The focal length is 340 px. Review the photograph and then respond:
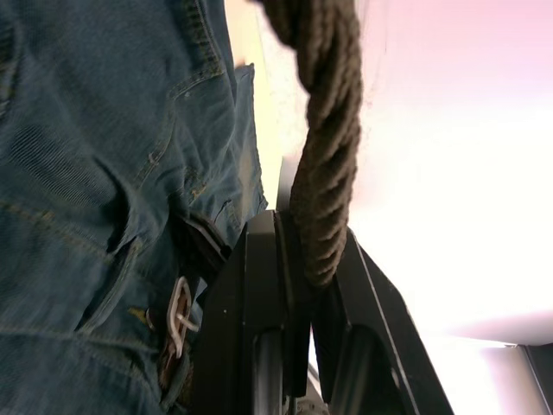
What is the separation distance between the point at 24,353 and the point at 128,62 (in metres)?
0.139

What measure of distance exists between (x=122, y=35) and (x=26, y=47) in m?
0.055

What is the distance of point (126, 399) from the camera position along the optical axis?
178 mm

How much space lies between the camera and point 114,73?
0.165 metres

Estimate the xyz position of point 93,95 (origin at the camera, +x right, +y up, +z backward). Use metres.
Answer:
(-0.081, 0.049, -0.154)

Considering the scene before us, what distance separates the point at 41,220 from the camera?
131 millimetres

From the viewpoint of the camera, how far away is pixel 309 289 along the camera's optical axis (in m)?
0.064

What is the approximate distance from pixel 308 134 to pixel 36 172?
0.379 feet

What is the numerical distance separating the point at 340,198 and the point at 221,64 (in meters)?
0.257

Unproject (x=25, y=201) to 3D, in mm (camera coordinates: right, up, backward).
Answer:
(-90, 1, -124)

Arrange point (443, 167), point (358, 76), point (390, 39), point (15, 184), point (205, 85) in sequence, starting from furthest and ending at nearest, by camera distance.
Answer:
point (443, 167) → point (390, 39) → point (205, 85) → point (15, 184) → point (358, 76)

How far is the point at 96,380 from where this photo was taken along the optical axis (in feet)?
0.541

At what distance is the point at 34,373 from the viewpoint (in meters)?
0.135

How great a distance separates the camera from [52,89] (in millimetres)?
132

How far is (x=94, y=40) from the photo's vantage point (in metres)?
0.149

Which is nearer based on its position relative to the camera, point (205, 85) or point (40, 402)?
point (40, 402)

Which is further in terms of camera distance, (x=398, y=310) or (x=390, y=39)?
(x=390, y=39)
